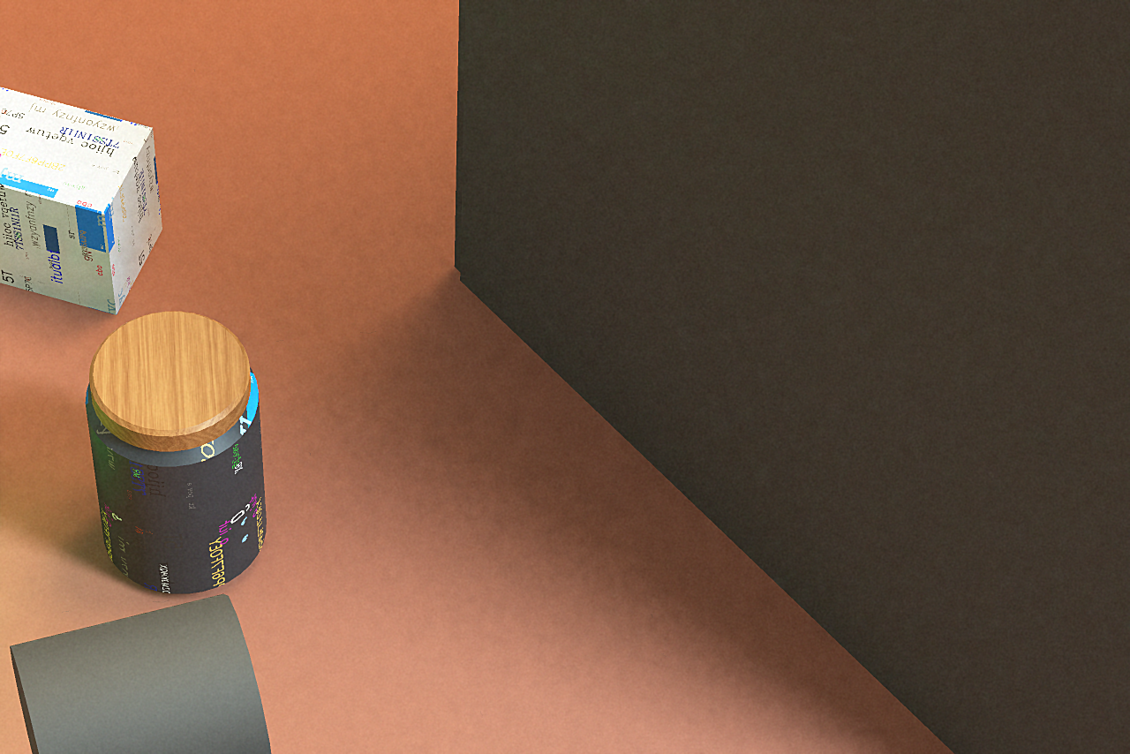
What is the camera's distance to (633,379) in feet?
4.819

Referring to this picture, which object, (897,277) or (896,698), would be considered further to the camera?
(896,698)

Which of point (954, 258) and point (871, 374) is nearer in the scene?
point (954, 258)

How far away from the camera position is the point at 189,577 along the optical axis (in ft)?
4.673

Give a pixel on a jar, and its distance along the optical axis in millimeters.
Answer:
[177, 452], 1355 millimeters

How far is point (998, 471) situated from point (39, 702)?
44.5 centimetres

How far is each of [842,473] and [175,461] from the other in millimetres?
294

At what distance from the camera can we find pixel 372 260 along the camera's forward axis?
157.3 centimetres

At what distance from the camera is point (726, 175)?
1305 millimetres

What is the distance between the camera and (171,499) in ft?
4.512

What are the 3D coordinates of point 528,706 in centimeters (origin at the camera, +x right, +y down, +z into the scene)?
(-1.7, 15.1, 141.0)

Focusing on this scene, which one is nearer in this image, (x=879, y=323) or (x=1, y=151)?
(x=879, y=323)

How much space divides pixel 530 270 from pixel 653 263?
0.118m

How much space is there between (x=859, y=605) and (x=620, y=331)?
6.83 inches

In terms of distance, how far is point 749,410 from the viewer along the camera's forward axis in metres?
1.393

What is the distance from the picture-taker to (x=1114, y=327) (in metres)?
1.138

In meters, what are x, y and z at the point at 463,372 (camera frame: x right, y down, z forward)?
(-0.051, -0.002, 1.530)

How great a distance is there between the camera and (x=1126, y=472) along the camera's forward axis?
46.47 inches
